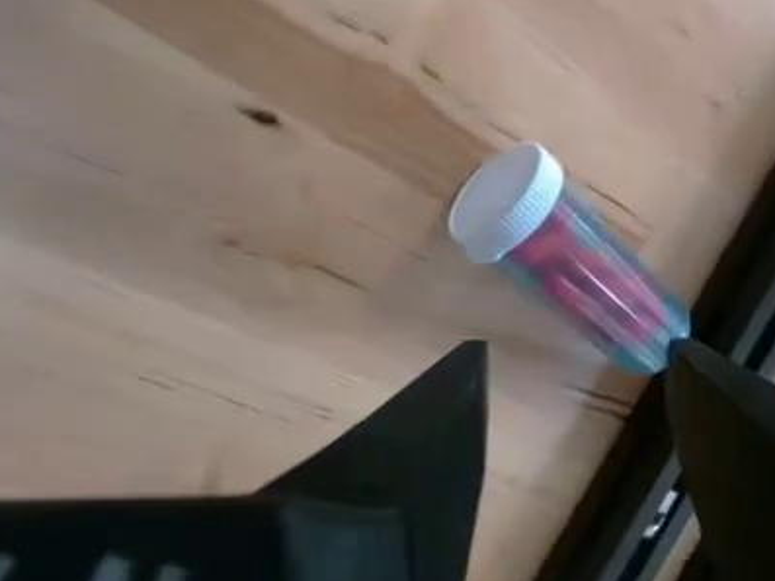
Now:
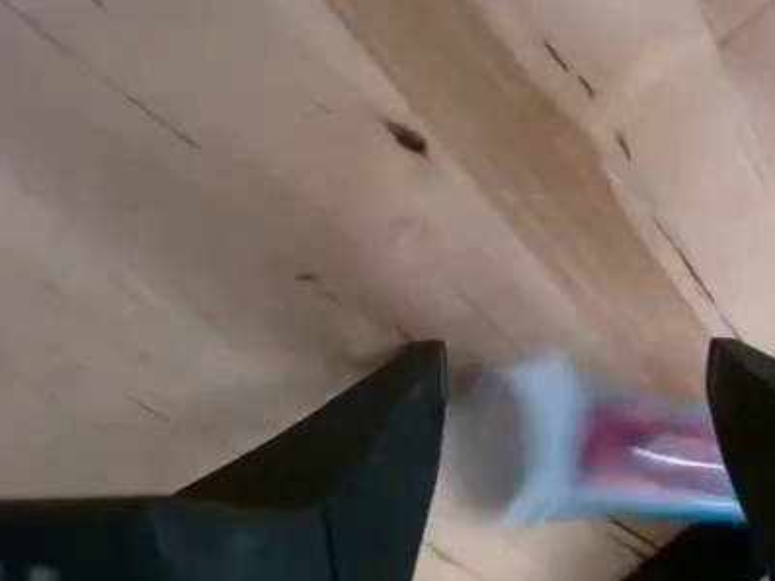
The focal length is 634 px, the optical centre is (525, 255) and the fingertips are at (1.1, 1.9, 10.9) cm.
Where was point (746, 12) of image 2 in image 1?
out of view
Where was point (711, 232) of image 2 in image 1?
[543, 118]
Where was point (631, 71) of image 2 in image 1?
[409, 14]
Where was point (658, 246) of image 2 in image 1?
[497, 140]
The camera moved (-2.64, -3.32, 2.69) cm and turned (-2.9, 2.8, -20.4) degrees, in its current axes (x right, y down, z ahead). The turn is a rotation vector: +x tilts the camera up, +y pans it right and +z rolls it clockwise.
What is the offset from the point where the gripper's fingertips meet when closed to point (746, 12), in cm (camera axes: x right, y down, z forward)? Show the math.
Match in image 1: out of view, so can't triangulate
Estimated depth ≈ 9.9 cm
Right of the camera = (x − centre x) × depth / focal length = (746 − 525) × 9.9 / 634 = 3.5 cm
Down from the camera = (y − centre y) × depth / focal length = (12 − 255) × 9.9 / 634 = -3.8 cm
Offset = (right, down, depth) − fingertips = (3.5, -3.8, 9.9) − (1.1, 1.9, 10.9) = (2.4, -5.7, -1.0) cm
Between the fingers? no
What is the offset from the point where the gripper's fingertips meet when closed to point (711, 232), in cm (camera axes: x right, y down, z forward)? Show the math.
Match in image 1: (543, 118)
Lens distortion: small
Corrected for the turn = (543, 118) rotated by (2.9, -2.8, 20.4) degrees = (565, 95)
Disparity in x = 565 − 711 = -146 px
Pixels from centre = 565 − 525 = 40 px
Depth = (focal length × move right − pixels from centre × move ahead) / disparity = (634 × (-2.64) − 40 × 2.69) / (-146) = (-1673.76 − 107.6) / (-146) = -1781.36 / (-146) = 12.2 cm
Right of the camera = (x − centre x) × depth / focal length = (711 − 525) × 12.2 / 634 = 3.6 cm
Down from the camera = (y − centre y) × depth / focal length = (232 − 255) × 12.2 / 634 = -0.4 cm
Offset = (right, down, depth) − fingertips = (3.6, -0.4, 12.2) − (1.1, 1.9, 10.9) = (2.5, -2.3, 1.3) cm
Between the fingers? no
